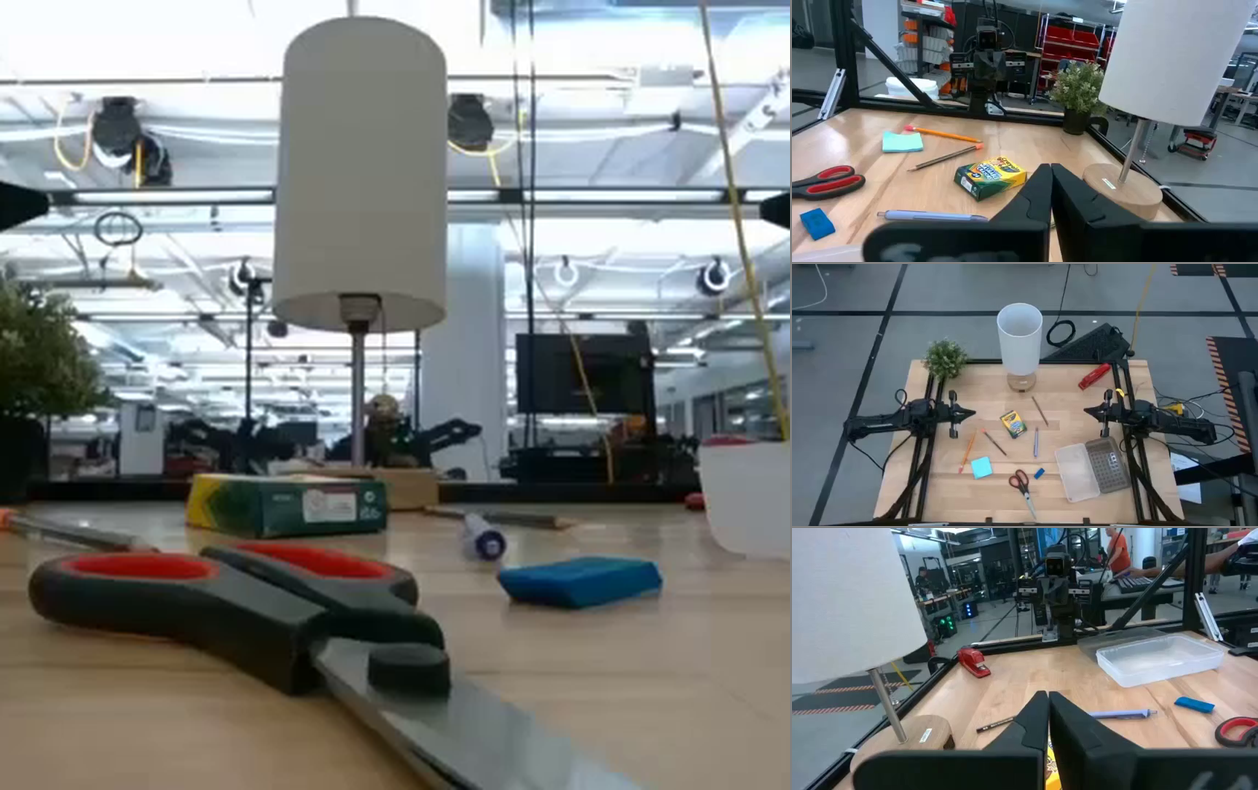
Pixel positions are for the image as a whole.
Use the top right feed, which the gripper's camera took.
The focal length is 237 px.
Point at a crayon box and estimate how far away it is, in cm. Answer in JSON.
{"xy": [989, 178], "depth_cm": 38.6}
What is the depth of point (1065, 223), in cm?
7.9
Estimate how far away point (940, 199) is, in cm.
35.9
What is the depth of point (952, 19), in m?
2.881
